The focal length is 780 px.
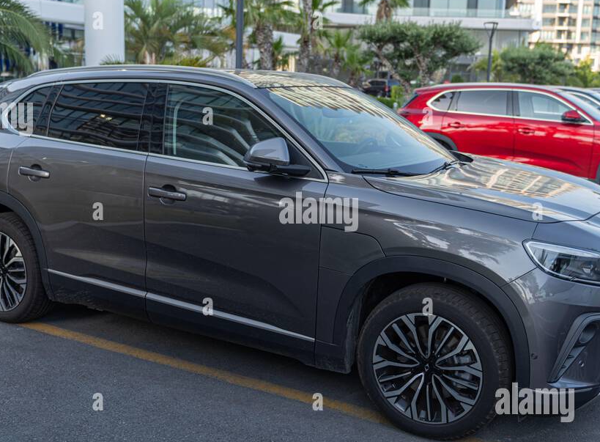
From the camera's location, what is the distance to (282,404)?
4406mm

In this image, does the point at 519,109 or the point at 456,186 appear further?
the point at 519,109

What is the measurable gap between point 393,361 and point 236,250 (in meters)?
1.08

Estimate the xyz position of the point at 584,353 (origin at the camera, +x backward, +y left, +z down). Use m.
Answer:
(-3.71, -1.38, 0.64)

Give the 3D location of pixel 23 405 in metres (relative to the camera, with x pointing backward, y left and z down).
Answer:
(-4.29, 1.53, 1.02)

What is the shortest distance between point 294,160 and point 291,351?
1063 mm

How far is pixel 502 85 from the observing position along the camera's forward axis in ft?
41.2

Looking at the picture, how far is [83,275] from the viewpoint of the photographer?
5058 millimetres

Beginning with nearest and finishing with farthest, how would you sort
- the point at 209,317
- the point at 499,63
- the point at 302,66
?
the point at 209,317 → the point at 302,66 → the point at 499,63

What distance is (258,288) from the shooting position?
4.33 m

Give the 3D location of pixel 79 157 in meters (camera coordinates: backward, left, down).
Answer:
(-5.02, 1.41, -0.41)

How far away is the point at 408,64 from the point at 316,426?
4010 centimetres

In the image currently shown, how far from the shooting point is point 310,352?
424cm

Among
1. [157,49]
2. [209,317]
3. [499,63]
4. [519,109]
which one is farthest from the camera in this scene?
[499,63]

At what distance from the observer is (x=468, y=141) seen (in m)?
12.5

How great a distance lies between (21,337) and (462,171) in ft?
10.4

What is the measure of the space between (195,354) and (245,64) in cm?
3691

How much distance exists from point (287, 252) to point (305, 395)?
930 mm

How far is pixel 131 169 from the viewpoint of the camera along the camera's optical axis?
4.78m

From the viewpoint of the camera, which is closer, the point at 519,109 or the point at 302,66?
the point at 519,109

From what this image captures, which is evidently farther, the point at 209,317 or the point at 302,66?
the point at 302,66

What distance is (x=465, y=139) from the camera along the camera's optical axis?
12.5 metres

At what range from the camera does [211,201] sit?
4441 millimetres
